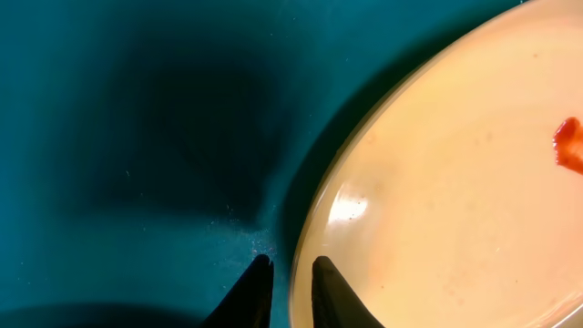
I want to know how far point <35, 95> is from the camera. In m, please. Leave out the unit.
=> 0.081
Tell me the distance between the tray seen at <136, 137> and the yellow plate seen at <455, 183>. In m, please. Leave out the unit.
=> 0.105
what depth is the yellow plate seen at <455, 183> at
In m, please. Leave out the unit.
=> 0.101
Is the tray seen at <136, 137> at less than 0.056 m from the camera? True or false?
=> False
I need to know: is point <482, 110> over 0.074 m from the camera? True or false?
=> True
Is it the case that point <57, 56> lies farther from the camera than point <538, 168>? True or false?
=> False
